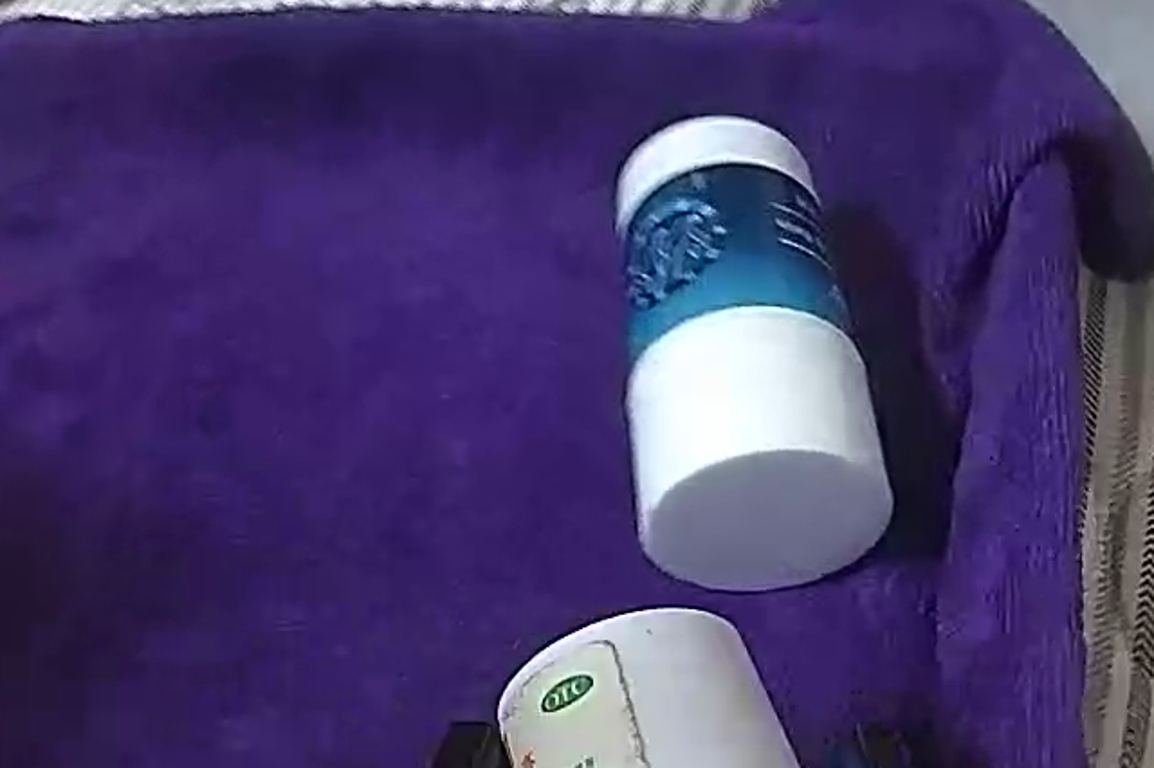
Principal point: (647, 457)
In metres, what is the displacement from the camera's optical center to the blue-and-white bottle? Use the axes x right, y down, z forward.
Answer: (0.010, -0.017, 0.153)
